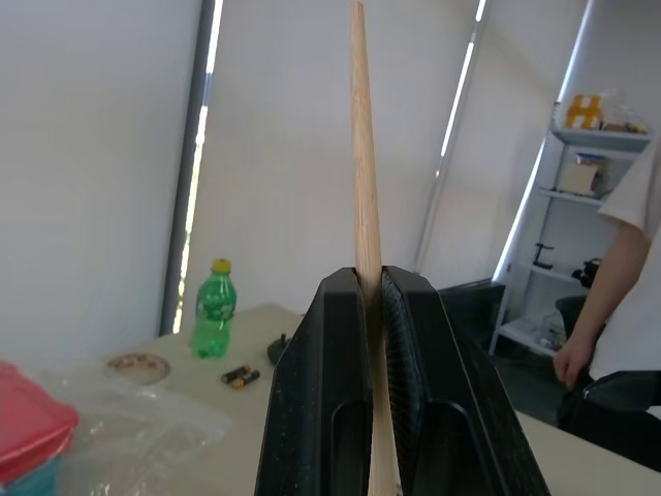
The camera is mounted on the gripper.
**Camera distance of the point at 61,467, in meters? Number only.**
0.344

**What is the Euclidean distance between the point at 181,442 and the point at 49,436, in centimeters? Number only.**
12.7

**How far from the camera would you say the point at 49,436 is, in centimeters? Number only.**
32.8

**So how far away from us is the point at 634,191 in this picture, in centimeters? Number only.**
89.8

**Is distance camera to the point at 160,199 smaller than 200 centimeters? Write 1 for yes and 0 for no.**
1

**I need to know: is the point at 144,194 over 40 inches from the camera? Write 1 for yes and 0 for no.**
0

